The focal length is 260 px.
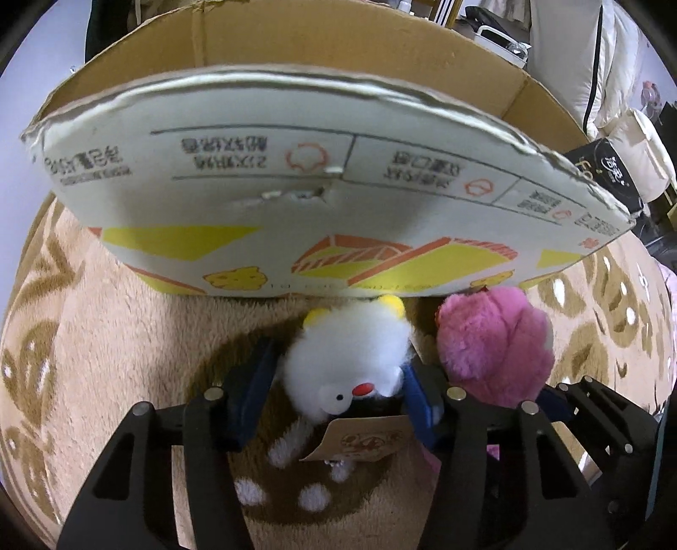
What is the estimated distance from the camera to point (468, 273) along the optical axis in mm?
107

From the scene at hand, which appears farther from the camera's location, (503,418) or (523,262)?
(523,262)

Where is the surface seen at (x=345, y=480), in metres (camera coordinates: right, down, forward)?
(0.005, 0.102, 0.100)

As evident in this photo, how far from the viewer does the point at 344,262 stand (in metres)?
0.089

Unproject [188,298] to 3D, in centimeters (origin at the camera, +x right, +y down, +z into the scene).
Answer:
(-7.6, 1.2, 12.0)

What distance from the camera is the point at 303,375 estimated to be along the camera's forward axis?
97 mm

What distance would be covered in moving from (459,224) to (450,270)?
3.9 cm

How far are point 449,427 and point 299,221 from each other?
76 millimetres

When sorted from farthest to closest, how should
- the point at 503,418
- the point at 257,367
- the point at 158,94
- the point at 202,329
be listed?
1. the point at 202,329
2. the point at 257,367
3. the point at 503,418
4. the point at 158,94

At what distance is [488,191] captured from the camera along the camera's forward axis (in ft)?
0.170

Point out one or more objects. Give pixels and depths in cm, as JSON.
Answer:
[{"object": "white plush toy", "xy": [351, 360], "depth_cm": 9.3}, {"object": "brown paper tag", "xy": [360, 441], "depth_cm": 8.9}, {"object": "cardboard box", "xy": [321, 202], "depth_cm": 5.7}]

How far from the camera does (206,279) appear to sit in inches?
3.81

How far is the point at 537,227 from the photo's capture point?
6.8 centimetres

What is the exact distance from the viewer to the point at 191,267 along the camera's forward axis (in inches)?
3.34

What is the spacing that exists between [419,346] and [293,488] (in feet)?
0.325

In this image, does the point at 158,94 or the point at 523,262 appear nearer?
the point at 158,94

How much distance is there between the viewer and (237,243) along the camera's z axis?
0.072 meters

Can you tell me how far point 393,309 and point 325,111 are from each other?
0.311ft
